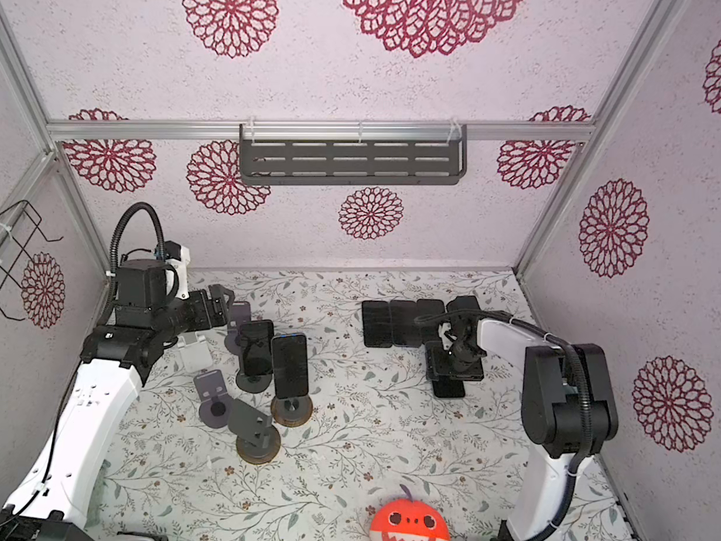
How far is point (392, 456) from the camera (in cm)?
90.1
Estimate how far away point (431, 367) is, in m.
0.949
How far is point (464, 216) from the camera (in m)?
1.160
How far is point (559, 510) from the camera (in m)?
0.603
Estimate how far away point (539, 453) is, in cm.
58.3
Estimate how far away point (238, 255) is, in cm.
124.7
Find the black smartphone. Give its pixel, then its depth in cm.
(377, 330), 110.2 cm
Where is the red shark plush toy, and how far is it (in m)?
(406, 531), 0.732 m
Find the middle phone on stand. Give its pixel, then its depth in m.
(291, 351), 0.858 m
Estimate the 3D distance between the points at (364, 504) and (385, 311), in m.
0.493
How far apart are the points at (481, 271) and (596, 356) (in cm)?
72.4
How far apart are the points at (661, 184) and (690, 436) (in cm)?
45.9
